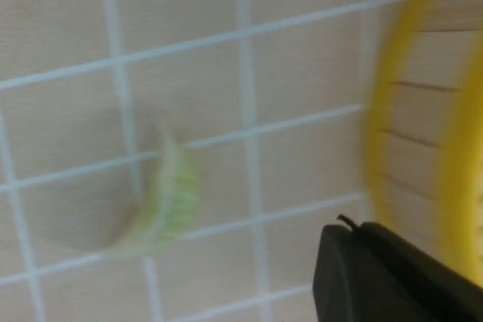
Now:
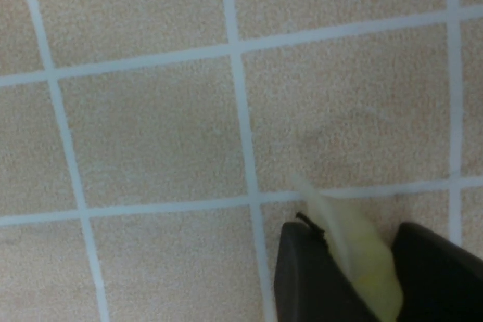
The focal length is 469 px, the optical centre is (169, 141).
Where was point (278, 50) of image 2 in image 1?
[151, 60]
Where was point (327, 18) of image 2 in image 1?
[177, 39]
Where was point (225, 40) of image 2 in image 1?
[117, 56]
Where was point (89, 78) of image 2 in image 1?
[28, 87]
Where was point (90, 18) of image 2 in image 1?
[27, 48]
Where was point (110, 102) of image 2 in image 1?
[44, 102]
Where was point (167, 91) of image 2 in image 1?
[83, 92]
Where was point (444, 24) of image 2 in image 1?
[242, 39]
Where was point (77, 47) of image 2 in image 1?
[18, 67]
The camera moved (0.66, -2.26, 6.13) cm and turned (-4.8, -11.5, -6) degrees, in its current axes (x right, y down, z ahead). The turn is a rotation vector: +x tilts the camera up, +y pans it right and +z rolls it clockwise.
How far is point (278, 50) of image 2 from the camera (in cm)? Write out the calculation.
In image 1: (151, 60)
Lens distortion: small
Corrected for the turn = (151, 60) rotated by (4.8, 11.5, 6) degrees = (257, 21)
Parallax in y = 21 - 50 = -29 px
Pixels from centre = 21 - 141 = -120 px
Depth = (focal length × move down - pixels from centre × move ahead) / parallax = (469 × (-2.26) - (-120) × 6.13) / (-29) = (-1059.94 - (-735.6)) / (-29) = -324.34 / (-29) = 11.2 cm
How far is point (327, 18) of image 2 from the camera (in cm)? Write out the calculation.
In image 1: (177, 39)
Lens distortion: small
Corrected for the turn = (177, 39) rotated by (4.8, 11.5, 6) degrees = (287, 0)
Parallax in x = 287 - 327 = -40 px
Pixels from centre = 287 - 169 = 118 px
Depth = (focal length × move right - pixels from centre × move ahead) / parallax = (469 × 0.66 - 118 × 6.13) / (-40) = (309.54 - 723.34) / (-40) = -413.8 / (-40) = 10.3 cm
